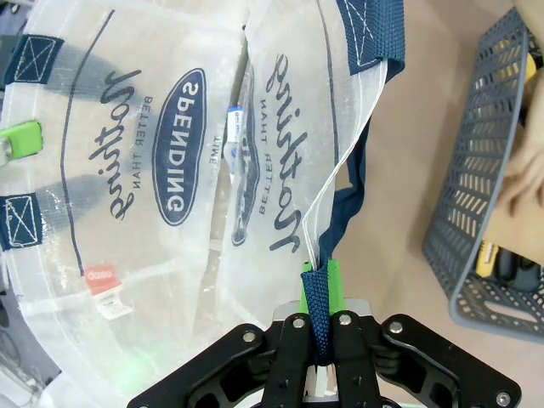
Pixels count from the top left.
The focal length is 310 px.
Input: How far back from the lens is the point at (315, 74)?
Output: 15 cm
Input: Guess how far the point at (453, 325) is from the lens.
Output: 32 cm
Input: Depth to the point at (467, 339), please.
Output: 32 cm
